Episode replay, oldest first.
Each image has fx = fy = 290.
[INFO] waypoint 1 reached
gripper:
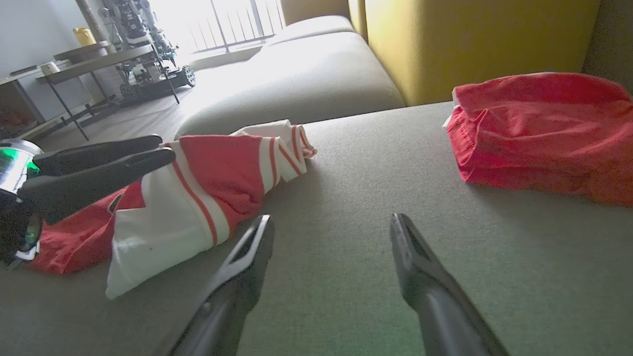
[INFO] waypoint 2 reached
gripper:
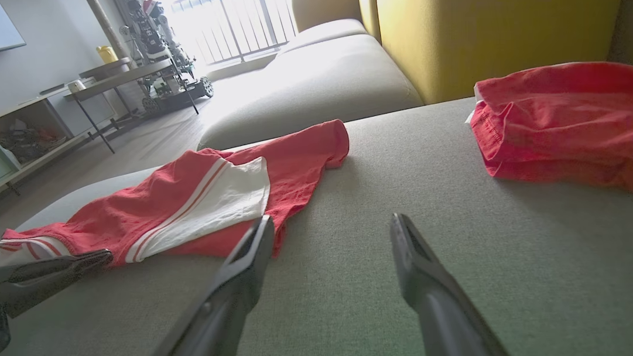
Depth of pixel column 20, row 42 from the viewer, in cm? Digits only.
221.8
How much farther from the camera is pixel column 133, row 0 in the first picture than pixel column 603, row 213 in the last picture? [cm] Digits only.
233.0
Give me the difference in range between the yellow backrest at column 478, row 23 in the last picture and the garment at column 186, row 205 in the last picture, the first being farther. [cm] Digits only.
15.7
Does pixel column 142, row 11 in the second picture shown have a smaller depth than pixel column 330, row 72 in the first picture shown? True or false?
false
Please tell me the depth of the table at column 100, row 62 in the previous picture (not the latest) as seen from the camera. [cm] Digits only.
202.0
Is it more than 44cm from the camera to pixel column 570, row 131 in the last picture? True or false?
false
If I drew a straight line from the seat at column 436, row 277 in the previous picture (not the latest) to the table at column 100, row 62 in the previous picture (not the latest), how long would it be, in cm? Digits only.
260.5
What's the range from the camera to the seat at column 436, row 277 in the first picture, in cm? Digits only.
7.7
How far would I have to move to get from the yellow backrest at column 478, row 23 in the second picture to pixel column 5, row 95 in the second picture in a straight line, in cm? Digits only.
306.1
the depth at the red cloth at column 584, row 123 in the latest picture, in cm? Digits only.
20.4
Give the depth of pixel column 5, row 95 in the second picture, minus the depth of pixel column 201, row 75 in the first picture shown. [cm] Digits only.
-114.5
